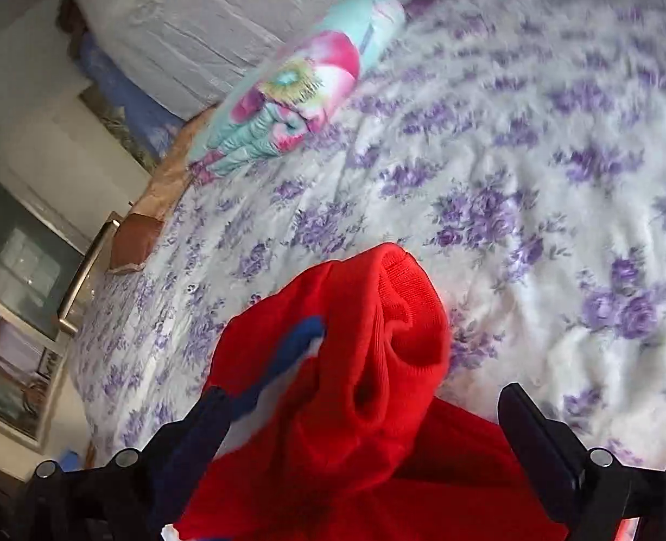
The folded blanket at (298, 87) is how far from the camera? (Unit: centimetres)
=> It's roughly 41.2 cm from the lens.
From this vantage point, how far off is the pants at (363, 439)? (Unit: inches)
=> It's about 4.6 in away.
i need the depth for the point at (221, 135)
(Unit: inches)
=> Estimated at 22.0 in.
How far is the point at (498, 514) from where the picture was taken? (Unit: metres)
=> It's roughly 0.092 m from the lens.
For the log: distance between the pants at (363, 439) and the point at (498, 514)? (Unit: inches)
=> Around 2.5 in, point to point.
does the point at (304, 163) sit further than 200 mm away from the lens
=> Yep
